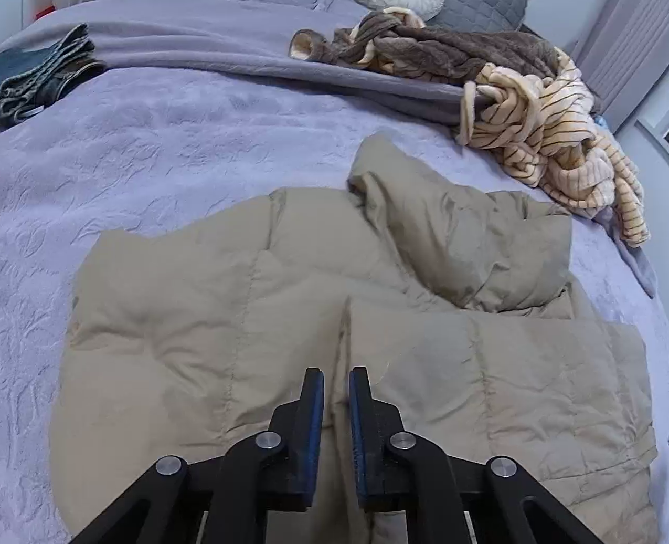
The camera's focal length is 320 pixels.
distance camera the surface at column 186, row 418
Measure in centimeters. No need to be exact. 12cm.
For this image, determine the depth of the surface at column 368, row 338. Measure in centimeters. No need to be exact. 16cm.
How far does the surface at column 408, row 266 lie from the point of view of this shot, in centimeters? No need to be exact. 23cm.
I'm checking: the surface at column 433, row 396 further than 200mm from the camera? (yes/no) No.
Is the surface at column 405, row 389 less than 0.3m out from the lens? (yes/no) Yes.
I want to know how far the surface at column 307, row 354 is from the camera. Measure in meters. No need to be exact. 0.16m.
